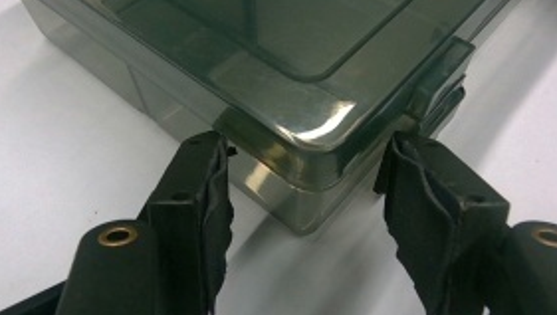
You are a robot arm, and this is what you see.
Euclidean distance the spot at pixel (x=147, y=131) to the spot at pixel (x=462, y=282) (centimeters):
10.4
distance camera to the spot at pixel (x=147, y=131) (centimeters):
14.0
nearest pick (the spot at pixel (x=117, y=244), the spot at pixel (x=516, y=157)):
spot at pixel (x=117, y=244)
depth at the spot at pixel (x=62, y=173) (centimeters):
13.1
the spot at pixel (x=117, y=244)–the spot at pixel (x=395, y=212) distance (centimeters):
5.5
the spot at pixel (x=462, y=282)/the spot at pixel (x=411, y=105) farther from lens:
spot at pixel (x=411, y=105)
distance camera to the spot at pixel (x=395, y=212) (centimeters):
9.0
